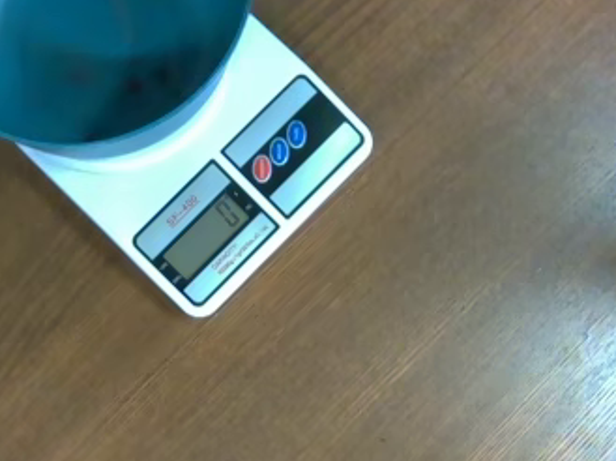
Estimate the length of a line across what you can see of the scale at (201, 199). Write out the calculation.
Physical size ≈ 15.2 cm
Edge pixels: (110, 237), (293, 55)
Apparent size = √((293 − 110)² + (237 − 55)²) = 258 px
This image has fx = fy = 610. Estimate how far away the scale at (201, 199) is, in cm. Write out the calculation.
Depth = focal length × physical size / apparent size = 610 × 15.2 / 258 = 35.9 cm
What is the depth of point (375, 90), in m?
0.378
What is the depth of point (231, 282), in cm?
35.3
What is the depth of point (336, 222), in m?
0.371
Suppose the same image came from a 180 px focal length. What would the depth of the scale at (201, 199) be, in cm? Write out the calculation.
Depth = focal length × physical size / apparent size = 180 × 15.2 / 258 = 10.6 cm
